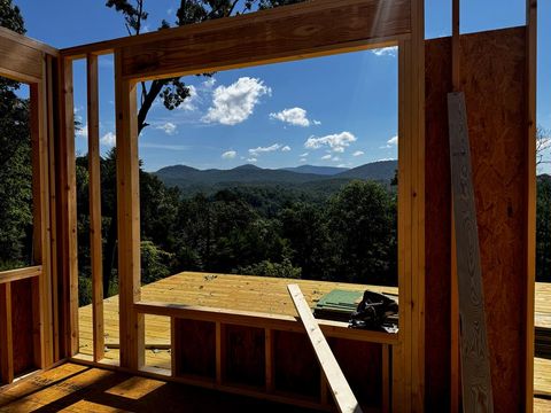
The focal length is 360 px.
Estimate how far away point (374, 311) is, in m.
2.545
